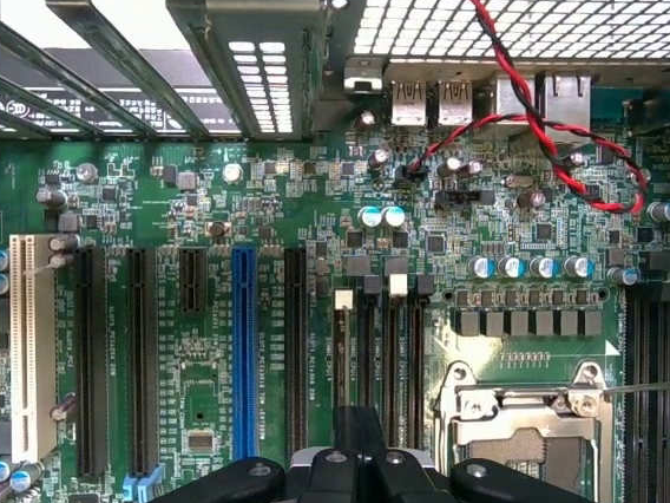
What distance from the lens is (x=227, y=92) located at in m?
0.126

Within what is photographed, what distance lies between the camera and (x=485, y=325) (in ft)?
0.627

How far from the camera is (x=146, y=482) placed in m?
0.177

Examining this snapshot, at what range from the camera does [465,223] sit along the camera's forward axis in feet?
0.642

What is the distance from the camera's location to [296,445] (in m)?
0.189

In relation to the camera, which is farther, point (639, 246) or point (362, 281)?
point (639, 246)

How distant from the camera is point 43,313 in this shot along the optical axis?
175mm

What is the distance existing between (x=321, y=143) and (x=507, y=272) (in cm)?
9.2

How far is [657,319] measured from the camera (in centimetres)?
19.8

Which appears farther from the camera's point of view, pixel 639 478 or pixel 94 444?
pixel 639 478

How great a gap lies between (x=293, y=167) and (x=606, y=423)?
0.563 feet

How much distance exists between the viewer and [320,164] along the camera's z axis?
191 millimetres

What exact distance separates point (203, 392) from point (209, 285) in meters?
0.044

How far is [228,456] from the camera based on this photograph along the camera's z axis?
0.191m

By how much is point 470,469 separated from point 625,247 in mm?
151

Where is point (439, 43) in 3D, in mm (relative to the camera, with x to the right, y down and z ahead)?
(33, -65, 145)

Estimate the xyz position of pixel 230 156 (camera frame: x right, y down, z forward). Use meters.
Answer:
(-0.043, -0.039, 0.188)

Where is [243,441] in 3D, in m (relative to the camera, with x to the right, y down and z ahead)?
(-0.036, 0.075, 0.184)

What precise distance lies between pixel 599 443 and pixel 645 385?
4.0 cm

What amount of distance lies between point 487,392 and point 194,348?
0.402ft
